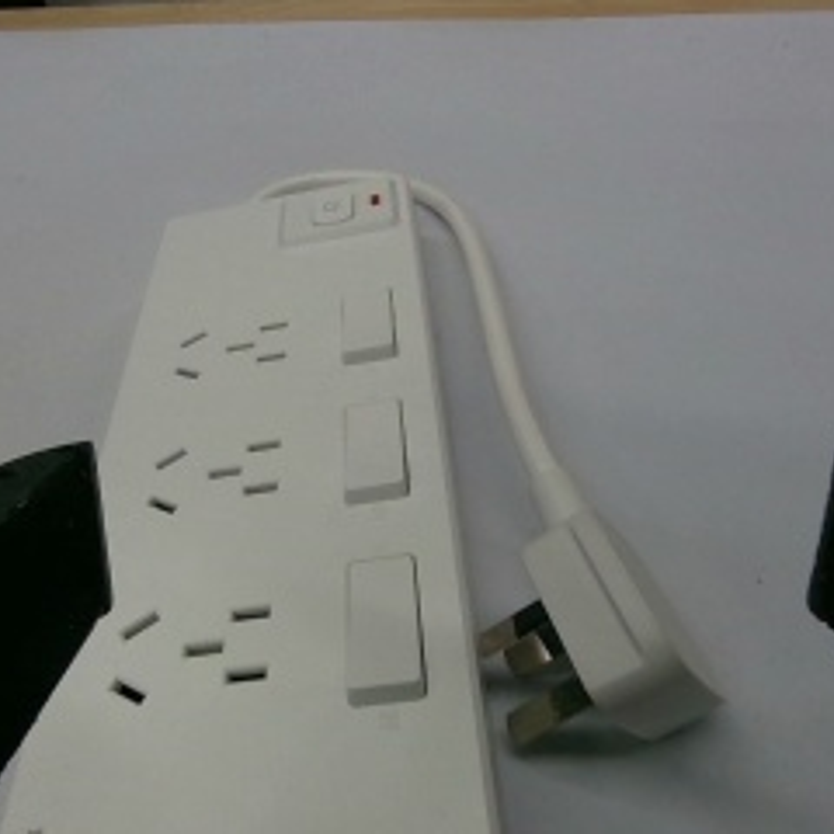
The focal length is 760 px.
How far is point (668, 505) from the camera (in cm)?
18.0
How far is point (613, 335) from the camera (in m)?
0.220
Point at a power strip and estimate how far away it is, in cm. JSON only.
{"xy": [262, 707], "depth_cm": 13.6}
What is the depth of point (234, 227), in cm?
24.9
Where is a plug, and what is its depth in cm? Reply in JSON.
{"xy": [602, 623], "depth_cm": 12.7}
